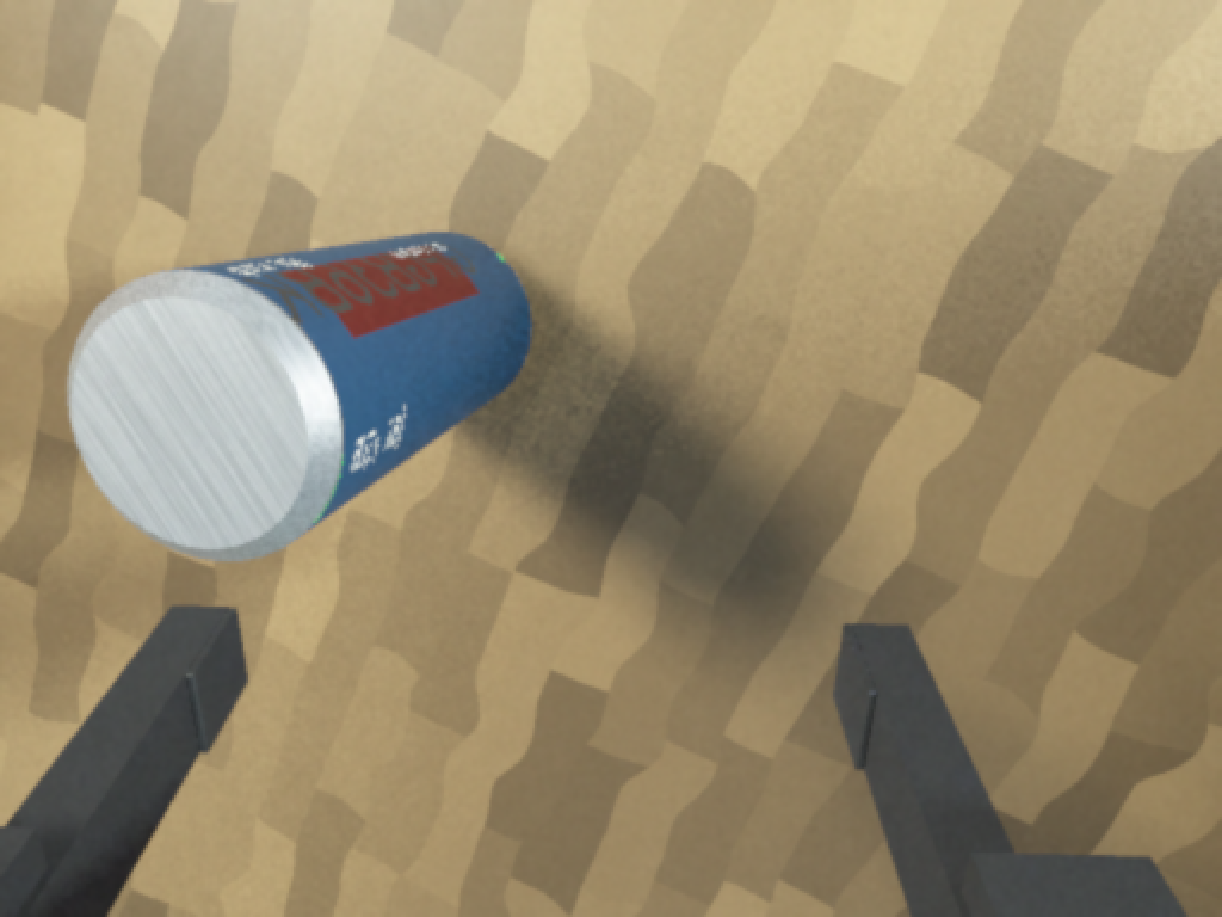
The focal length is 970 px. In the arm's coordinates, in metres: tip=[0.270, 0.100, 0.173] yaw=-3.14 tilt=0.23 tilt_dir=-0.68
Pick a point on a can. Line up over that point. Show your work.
Can: pixel (287, 383)
Spot straight below the gripper: (666, 424)
Offset right in the image ≈ -0.047 m
Offset up in the image ≈ 0.037 m
Image right, in the arm's axes = (cos(yaw), sin(yaw)) = (cos(-3.14), sin(-3.14)) = (-1.000, -0.002)
Image up, in the arm's axes = (-sin(yaw), cos(yaw)) = (0.002, -1.000)
Move = offset right × image right + offset up × image up = -0.047 × (-1.000, -0.002) + 0.037 × (0.002, -1.000) = (0.047, -0.037) m
Goal = tip + move = (0.270, 0.100) + (0.047, -0.037) = (0.317, 0.063) m
Distance to move = √(0.047² + (-0.037)²) = 0.060 m
Lined up before moving (within 0.02 m)? 0.060 ≥ 0.02, so no
